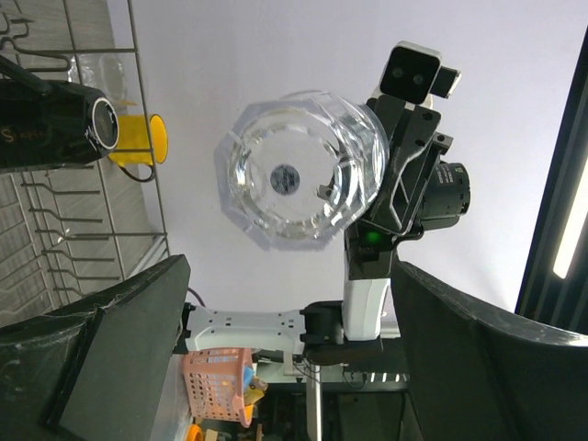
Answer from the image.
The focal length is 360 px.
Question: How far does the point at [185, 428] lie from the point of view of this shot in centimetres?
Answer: 102.3

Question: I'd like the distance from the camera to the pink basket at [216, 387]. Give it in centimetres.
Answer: 101.2

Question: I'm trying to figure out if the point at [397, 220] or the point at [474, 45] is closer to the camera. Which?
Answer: point at [397, 220]

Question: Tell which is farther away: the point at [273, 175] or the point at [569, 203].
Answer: point at [569, 203]

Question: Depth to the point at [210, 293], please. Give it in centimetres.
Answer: 96.7

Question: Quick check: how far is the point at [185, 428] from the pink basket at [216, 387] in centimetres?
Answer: 15.7

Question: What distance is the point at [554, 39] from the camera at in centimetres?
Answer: 71.1

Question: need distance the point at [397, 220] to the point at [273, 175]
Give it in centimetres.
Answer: 14.5

